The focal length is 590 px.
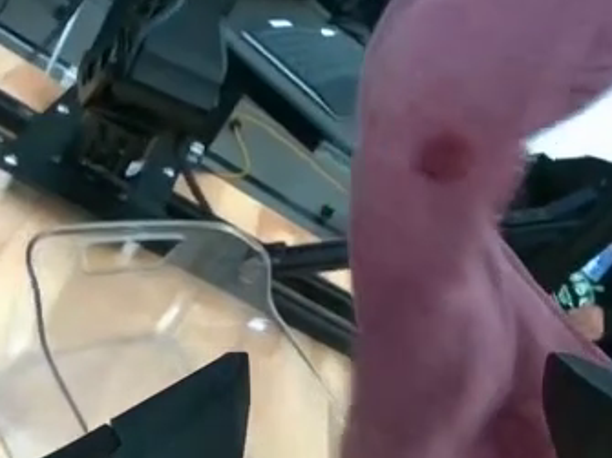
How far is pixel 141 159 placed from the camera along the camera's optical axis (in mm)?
496

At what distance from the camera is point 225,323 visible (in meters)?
0.50

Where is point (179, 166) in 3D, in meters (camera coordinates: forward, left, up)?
(0.566, 0.118, 0.057)

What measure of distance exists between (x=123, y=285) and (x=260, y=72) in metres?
0.46

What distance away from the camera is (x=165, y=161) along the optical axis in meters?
0.55

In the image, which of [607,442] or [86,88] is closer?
[607,442]

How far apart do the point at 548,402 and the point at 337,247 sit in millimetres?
429

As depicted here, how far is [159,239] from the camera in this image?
50.7cm

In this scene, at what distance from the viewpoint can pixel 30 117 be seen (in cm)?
51.2

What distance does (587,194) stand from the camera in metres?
0.48

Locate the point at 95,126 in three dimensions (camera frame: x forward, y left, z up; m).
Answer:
(0.468, 0.162, 0.078)

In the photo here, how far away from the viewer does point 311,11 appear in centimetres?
114.6

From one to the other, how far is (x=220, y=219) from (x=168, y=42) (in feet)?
0.64

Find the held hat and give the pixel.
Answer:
[459,285]

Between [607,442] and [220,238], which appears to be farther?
[220,238]

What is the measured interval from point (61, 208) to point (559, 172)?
137.8 cm

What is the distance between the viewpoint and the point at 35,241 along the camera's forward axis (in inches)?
17.39

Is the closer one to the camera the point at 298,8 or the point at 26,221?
the point at 26,221
